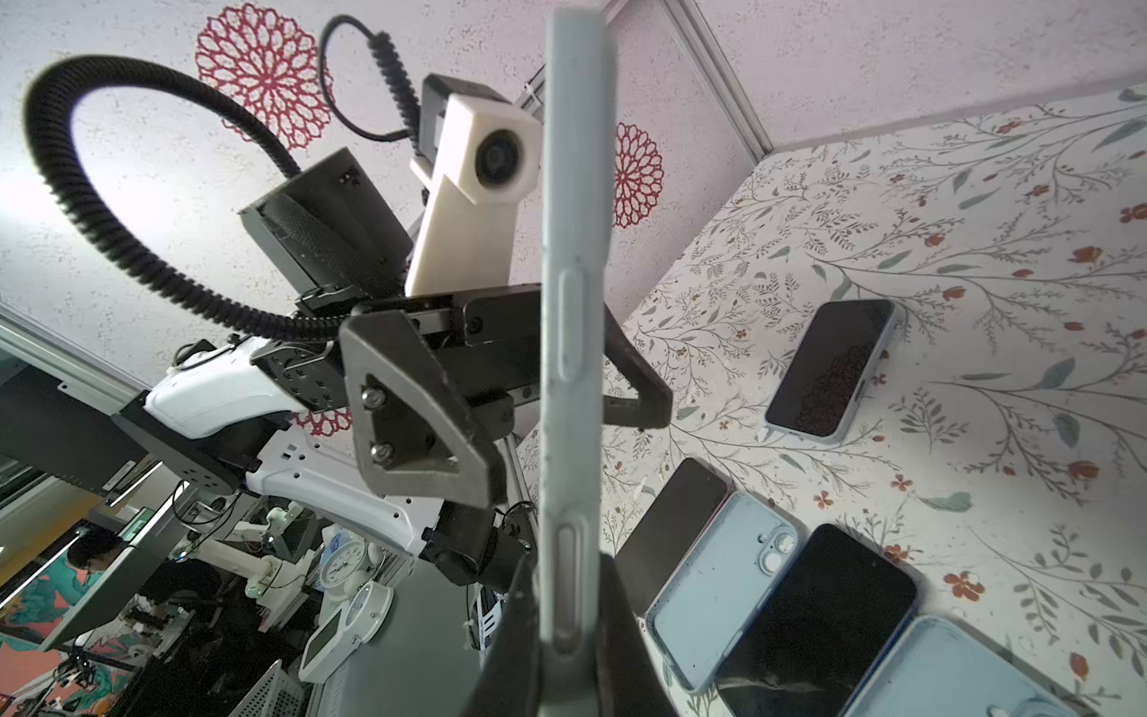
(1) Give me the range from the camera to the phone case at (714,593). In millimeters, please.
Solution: 343 millimeters
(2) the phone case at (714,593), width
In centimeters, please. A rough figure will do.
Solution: 7 centimeters
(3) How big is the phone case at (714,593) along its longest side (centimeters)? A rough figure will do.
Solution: 15 centimeters
